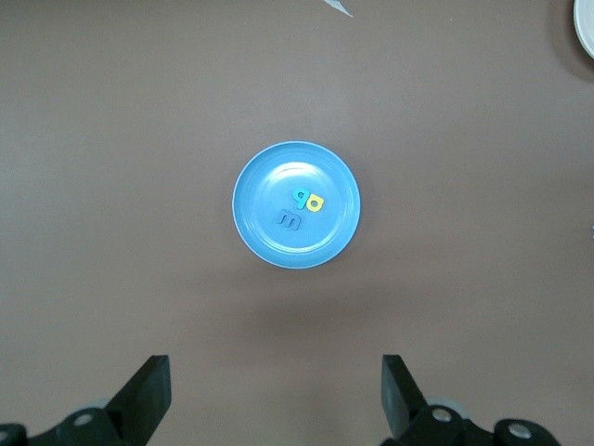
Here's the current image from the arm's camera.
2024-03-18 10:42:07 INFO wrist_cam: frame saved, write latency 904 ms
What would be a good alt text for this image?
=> Colourful letter pieces on a blue plate, seen from above between two dark gripper fingers.
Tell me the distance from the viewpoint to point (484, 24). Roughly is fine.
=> 21 inches
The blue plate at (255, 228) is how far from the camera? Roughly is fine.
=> 23 inches
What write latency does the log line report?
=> 904 ms
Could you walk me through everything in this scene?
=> A round blue plate holding three small letter-shaped pieces, one teal, one yellow and one blue, sits on a plain brownish-grey surface. Two dark gripper fingers reach in from the bottom corners. Part of a round white object shows at the top right, and a small pale pointed shape is at the top edge.
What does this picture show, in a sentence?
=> It shows an overhead view of a blue plate with a few small plastic-looking letters on it, on a plain brownish-grey surface with a gripper's dark fingers at the bottom.
